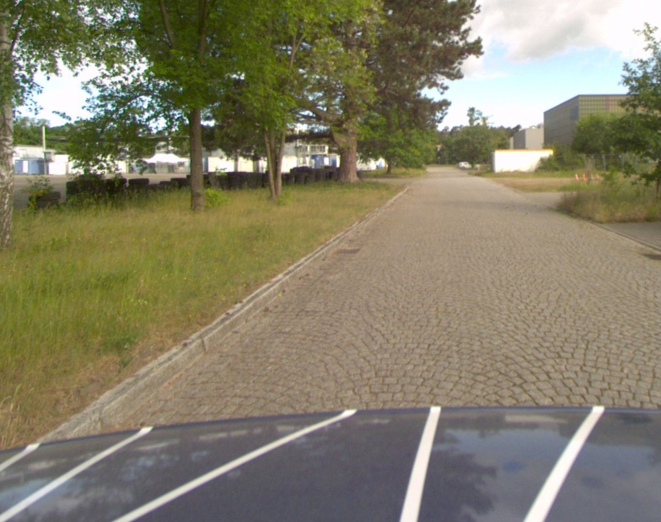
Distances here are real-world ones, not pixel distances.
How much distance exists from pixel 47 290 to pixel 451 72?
25.1 meters

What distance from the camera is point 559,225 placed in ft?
39.5

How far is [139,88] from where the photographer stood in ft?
42.6

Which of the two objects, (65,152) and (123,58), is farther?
(65,152)

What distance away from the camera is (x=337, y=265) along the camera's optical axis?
8769mm

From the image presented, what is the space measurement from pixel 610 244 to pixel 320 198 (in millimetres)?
11509

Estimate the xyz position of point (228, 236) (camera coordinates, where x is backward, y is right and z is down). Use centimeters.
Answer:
(-977, -178, -50)

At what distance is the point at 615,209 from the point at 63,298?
1241 cm

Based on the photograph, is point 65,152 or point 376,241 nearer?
point 376,241

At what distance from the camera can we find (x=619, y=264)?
24.2 ft

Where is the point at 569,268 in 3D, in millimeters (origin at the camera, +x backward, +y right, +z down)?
(-7191, 3790, 183)

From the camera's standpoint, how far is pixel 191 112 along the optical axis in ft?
37.4

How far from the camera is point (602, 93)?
55455 mm

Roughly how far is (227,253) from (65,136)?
8.88 m

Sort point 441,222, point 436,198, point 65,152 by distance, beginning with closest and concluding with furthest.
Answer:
point 441,222 < point 65,152 < point 436,198

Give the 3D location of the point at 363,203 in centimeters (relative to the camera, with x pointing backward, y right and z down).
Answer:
(-1694, 125, -197)

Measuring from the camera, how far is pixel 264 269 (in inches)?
294

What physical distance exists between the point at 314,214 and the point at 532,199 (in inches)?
449

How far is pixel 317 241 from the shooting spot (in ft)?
31.9

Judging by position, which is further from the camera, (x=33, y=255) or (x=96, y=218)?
(x=96, y=218)

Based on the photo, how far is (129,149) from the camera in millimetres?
14988

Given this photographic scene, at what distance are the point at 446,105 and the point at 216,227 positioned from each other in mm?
21905

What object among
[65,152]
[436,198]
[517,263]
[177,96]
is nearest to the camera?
[517,263]
